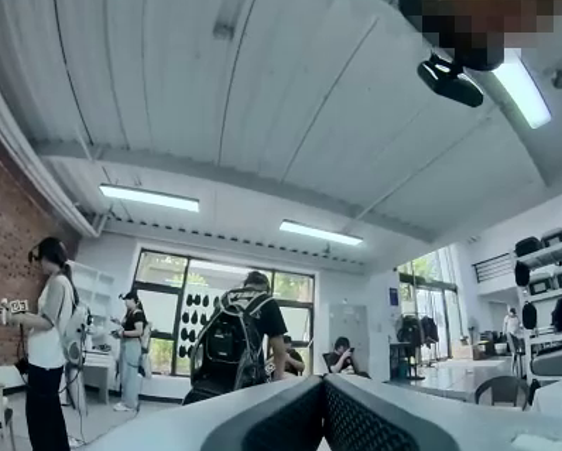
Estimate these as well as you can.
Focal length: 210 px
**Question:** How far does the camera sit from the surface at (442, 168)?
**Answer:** About 2.09 metres.

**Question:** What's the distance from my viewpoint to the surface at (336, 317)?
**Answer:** About 3.97 metres.

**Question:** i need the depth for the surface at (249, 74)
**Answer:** About 1.67 metres.

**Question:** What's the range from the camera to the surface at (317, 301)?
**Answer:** About 4.66 metres.

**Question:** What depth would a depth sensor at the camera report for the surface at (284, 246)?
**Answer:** About 4.66 metres.

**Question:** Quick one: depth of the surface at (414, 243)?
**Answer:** About 3.71 metres.

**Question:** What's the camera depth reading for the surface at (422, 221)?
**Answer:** About 3.08 metres.

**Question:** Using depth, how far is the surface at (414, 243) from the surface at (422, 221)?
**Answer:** About 0.83 metres.

